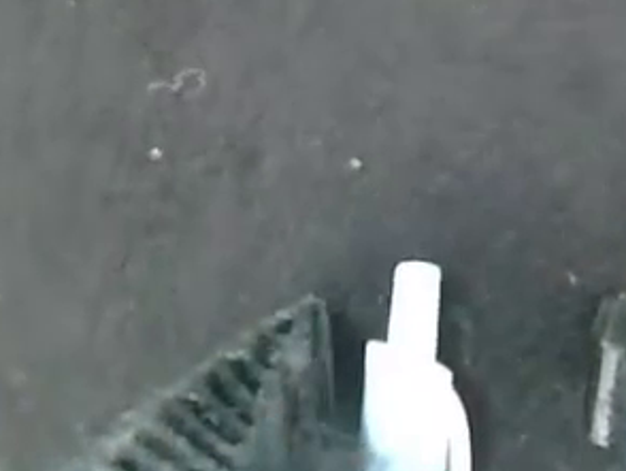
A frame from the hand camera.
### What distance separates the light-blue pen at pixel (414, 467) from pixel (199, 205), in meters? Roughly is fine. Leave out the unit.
0.04

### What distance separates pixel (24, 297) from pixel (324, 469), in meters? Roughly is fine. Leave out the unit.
0.04

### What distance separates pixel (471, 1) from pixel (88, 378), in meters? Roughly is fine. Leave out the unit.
0.07

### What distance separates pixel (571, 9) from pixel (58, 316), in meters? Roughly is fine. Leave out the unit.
0.07

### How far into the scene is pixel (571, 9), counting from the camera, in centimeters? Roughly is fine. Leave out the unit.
11

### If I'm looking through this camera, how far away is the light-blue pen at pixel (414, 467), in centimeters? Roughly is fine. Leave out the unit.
12

